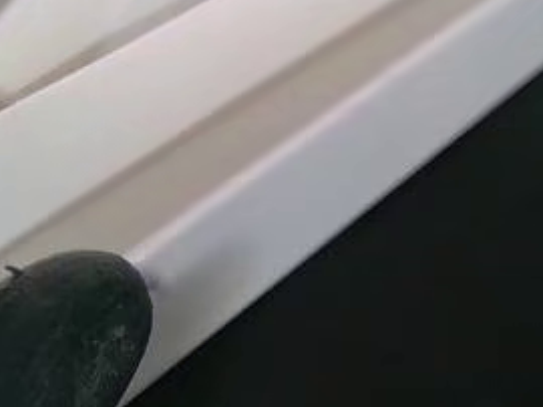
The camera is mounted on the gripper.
> How far is the spot at (x=214, y=228) located from the spot at (x=33, y=369)?
A: 0.034 m B: 0.062 m C: 0.207 m D: 0.114 m
B: 0.062 m
> Say how far the spot at (x=222, y=234) is from the spot at (x=79, y=375).
A: 0.056 m B: 0.024 m C: 0.037 m
A: 0.056 m
> What is the direct line distance between the spot at (x=192, y=357) and the spot at (x=184, y=337) in metres?
0.007 m
> depth of the spot at (x=33, y=369)
A: 0.125 m B: 0.074 m
B: 0.074 m
> What is the distance between the camera and the spot at (x=79, y=375)?
A: 0.047 m B: 0.083 m
B: 0.083 m
> For this image, determine the depth of the spot at (x=184, y=337).
A: 0.066 m B: 0.142 m
B: 0.142 m
> Work out how far the spot at (x=214, y=228) is from the camera's viewpoint.
A: 0.073 m B: 0.134 m
B: 0.134 m
